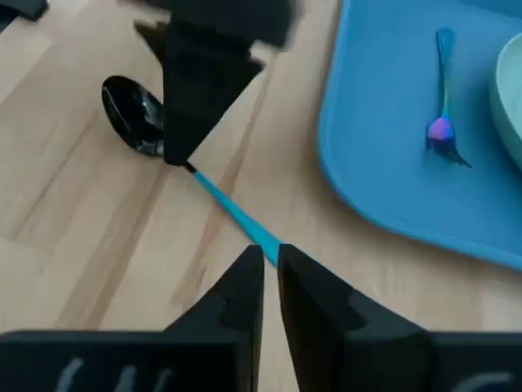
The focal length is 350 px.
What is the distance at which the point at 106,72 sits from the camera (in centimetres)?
27.3

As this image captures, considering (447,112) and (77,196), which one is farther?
(447,112)

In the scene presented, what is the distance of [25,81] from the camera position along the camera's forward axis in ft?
0.835

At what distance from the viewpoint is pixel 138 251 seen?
0.212 m

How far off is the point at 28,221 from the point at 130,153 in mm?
78

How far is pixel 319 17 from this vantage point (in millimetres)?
356

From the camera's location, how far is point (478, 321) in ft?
0.773

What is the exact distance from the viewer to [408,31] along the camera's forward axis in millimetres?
370

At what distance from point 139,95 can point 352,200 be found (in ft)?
0.532

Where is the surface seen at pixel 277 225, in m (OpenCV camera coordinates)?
(0.010, 0.019, 0.239)

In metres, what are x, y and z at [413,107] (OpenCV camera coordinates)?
(0.132, -0.078, 0.319)

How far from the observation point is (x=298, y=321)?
0.082 m

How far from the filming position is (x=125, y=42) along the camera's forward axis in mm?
293

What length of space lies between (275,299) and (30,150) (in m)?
0.191

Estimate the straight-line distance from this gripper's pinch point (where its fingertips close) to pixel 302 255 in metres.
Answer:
0.016

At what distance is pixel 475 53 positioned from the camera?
372mm

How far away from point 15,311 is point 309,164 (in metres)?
0.210

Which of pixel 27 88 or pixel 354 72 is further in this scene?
pixel 354 72

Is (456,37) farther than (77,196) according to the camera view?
Yes

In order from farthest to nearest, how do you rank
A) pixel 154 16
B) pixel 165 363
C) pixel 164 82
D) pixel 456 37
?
pixel 456 37
pixel 154 16
pixel 164 82
pixel 165 363

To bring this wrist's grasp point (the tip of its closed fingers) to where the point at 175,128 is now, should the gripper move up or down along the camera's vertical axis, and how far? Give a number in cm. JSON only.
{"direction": "up", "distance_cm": 5.6}

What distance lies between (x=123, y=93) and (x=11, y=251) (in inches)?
4.88

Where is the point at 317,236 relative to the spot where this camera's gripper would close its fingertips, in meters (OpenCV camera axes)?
(0.035, 0.009, 0.131)

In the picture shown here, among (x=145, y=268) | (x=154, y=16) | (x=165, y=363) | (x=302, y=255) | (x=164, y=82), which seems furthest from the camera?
(x=154, y=16)

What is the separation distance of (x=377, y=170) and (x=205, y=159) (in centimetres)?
13.0

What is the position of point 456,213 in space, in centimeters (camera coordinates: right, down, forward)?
(14.5, 1.3, 27.3)

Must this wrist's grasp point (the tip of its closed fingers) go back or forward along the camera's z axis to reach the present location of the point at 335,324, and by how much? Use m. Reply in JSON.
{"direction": "back", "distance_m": 0.048}
